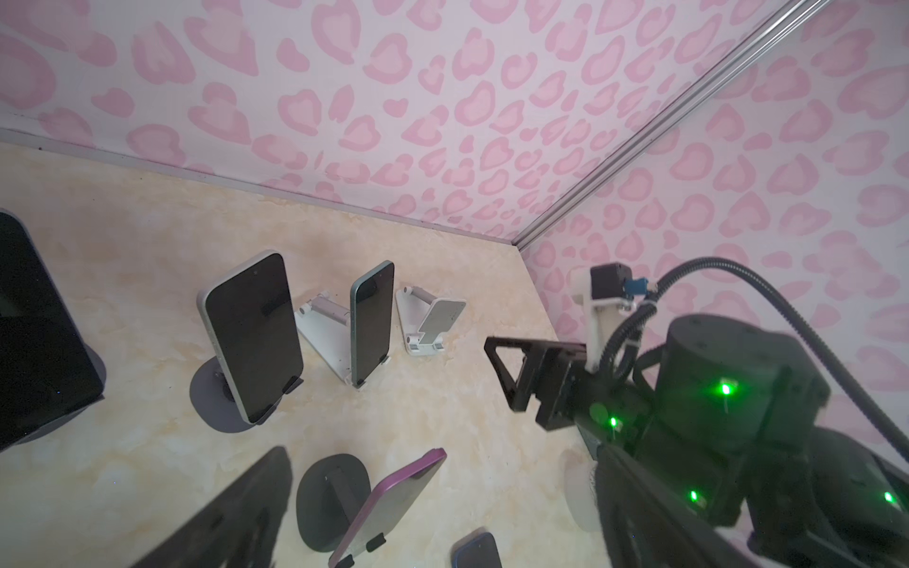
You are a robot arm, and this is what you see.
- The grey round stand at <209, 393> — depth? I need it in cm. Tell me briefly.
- Maybe 32.7 cm.
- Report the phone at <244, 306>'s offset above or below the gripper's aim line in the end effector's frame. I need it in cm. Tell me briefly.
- Shift 3.7 cm down.
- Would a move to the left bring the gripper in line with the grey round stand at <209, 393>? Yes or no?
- yes
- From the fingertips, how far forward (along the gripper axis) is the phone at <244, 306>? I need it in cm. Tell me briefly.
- Roughly 14.9 cm.
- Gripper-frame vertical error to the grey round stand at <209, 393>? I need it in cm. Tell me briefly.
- It's 15.5 cm down.
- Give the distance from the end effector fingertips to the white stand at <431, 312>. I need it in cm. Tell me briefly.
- The gap is 37.0 cm.
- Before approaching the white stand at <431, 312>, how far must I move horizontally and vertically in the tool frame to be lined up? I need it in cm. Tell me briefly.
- It's 1.9 cm left and 15.8 cm down.
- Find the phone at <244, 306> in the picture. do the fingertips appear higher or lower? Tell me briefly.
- The fingertips are lower in the picture.
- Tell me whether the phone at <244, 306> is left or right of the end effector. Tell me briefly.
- left
